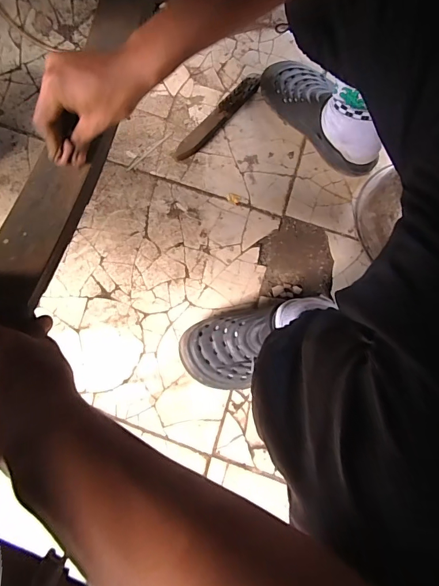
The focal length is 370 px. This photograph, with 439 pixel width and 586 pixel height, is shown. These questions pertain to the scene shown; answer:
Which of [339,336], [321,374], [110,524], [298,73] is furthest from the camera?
[298,73]

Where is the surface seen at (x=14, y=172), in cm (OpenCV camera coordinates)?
(-38.6, -22.8, 63.6)

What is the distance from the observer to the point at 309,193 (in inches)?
26.20

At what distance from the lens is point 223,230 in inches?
26.02

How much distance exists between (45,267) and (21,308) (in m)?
0.045

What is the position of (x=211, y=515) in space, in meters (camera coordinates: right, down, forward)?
(-0.005, 0.097, 0.204)

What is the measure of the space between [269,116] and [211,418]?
0.542 meters

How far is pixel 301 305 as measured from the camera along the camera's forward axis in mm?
575

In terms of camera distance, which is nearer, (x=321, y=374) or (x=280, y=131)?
(x=321, y=374)

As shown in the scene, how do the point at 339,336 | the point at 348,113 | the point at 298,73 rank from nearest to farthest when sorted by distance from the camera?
the point at 339,336 → the point at 348,113 → the point at 298,73

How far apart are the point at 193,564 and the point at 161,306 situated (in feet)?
1.612

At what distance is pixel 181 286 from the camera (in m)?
0.661

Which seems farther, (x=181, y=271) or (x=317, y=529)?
(x=181, y=271)

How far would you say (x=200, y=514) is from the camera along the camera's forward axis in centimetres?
20.3

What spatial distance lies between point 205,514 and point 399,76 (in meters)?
0.492

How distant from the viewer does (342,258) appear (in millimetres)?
670

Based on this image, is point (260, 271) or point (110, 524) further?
point (260, 271)

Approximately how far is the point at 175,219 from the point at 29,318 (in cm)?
36.4

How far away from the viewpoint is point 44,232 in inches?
14.58

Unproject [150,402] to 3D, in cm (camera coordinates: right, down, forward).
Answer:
(-11.5, 16.2, 65.5)

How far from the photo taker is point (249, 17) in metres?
0.313

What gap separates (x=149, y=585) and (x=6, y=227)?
31.7 cm

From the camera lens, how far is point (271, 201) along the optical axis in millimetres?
664
